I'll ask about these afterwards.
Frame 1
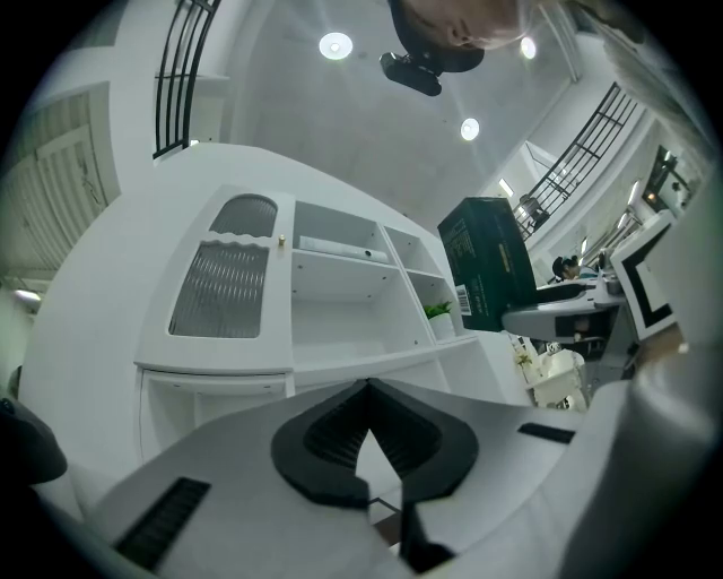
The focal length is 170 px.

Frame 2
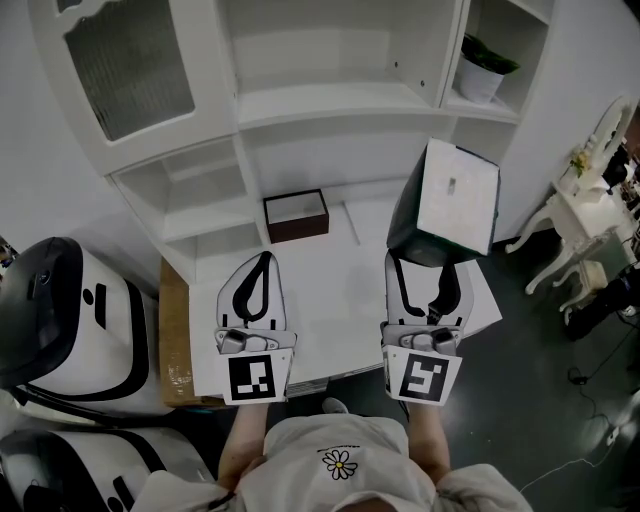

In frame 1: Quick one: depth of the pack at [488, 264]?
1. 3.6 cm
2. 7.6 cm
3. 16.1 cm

3.

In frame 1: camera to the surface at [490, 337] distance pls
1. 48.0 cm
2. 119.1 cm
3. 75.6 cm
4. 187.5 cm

2.

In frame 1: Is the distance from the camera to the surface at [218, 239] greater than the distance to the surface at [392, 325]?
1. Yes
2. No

2.

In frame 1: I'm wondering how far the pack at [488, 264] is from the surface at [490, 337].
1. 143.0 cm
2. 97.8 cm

1.

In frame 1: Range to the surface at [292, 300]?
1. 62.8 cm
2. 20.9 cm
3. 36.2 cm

1.

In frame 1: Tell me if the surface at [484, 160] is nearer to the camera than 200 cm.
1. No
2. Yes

1.

